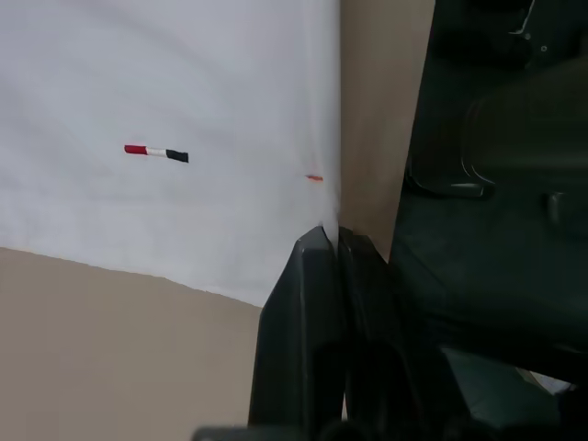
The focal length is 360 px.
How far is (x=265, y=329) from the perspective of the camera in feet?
0.214

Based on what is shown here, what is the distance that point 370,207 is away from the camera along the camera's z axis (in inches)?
4.41

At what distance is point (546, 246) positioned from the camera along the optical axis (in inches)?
31.72

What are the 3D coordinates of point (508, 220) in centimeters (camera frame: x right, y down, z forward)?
(48.3, -0.2, 80.2)

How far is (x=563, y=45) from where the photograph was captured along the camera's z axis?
99.5 cm

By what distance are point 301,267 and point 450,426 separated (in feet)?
0.121

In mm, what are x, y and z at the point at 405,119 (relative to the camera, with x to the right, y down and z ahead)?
(36, -33, 117)

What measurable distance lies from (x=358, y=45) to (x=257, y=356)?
9.7 cm

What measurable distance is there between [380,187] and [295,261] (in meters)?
0.049

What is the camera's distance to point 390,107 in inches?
4.53

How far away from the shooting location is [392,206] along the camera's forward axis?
116mm

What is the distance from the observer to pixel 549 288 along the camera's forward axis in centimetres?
82.4

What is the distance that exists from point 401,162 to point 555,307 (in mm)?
931

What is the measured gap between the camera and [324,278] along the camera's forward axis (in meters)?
0.070

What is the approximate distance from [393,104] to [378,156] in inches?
0.73

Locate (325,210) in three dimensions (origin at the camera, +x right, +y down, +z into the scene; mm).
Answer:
(9, -3, 101)

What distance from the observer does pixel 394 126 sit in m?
0.115
